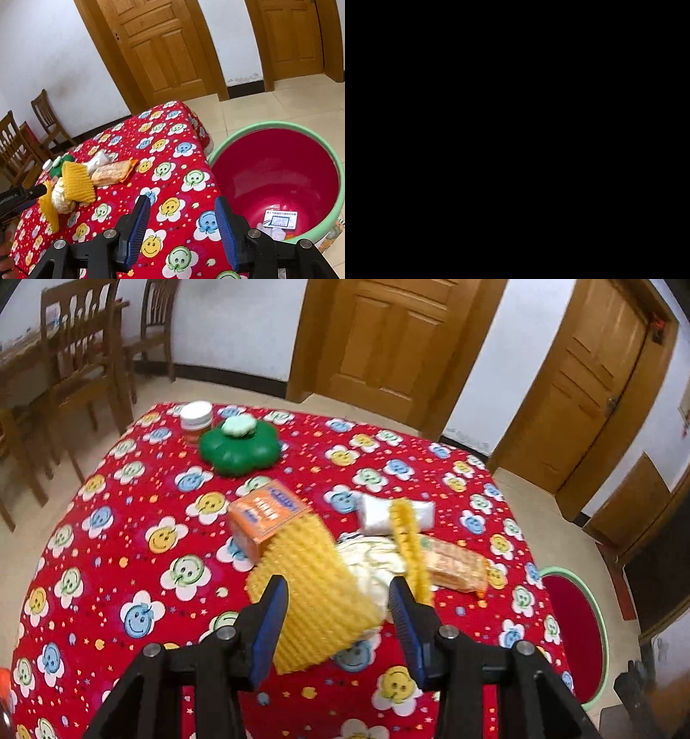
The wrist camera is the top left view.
(1) Of the spot at (x=157, y=122) and the spot at (x=83, y=80), which one is farther from the camera?
Solution: The spot at (x=83, y=80), by depth.
(2) Of the white card at (x=280, y=220) and the spot at (x=242, y=66), which one is farther from the camera?
Solution: The spot at (x=242, y=66), by depth.
(3) Of the spot at (x=39, y=124) and the spot at (x=117, y=37), which one is farther from the camera?
Solution: The spot at (x=39, y=124), by depth.
(4) Of the spot at (x=318, y=112) and the spot at (x=203, y=15), which one is farther from the camera?
Solution: The spot at (x=203, y=15), by depth.
(5) Any idea how far the white card at (x=280, y=220) is from the spot at (x=242, y=66)?
Solution: That's roughly 1.34 metres.
(6) Determine the distance from the spot at (x=203, y=15) to the spot at (x=157, y=122).
Solution: Just about 1.21 metres.
(7) For the log: distance between the spot at (x=117, y=37) and the spot at (x=318, y=112)?
Solution: It's about 1.90 metres.
